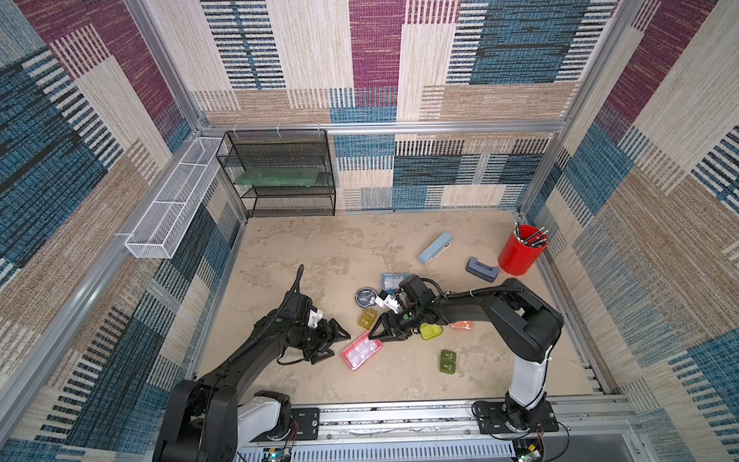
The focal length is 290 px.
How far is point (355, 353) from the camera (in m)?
0.85
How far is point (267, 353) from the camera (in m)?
0.56
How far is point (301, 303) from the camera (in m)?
0.73
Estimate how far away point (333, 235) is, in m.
1.17
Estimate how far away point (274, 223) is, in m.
1.20
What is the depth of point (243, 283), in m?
1.03
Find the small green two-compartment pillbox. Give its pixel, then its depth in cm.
(447, 365), 81.7 cm
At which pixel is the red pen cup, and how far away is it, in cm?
(526, 246), 91.6 cm
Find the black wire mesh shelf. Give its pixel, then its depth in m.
(277, 175), 0.992 m
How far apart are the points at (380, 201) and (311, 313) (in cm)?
59.0
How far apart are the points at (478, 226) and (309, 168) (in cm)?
71.1
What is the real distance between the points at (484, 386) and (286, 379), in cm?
55.1
